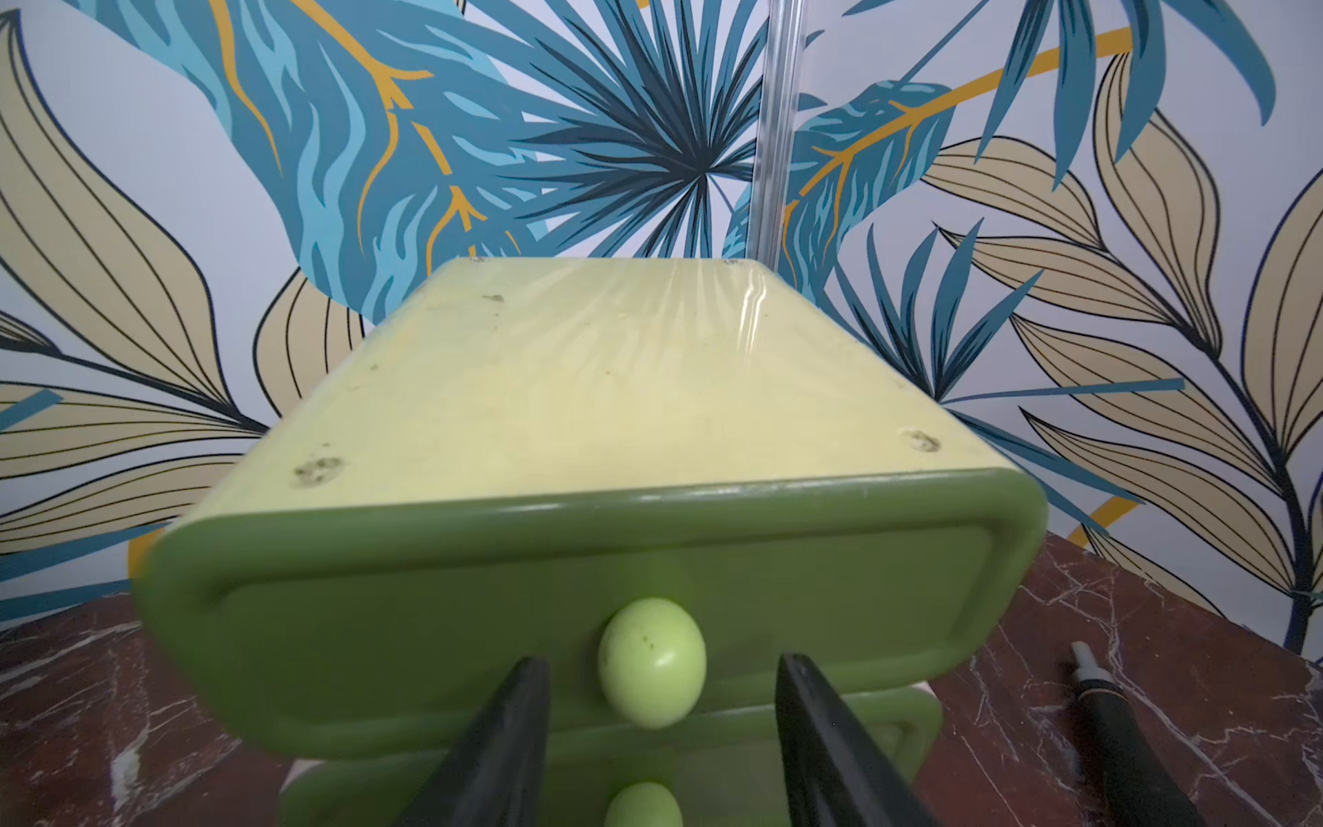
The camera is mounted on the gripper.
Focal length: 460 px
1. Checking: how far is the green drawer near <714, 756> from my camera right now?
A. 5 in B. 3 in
A
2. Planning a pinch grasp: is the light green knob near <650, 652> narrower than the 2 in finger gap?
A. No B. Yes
B
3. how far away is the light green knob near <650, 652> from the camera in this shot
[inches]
4 in.
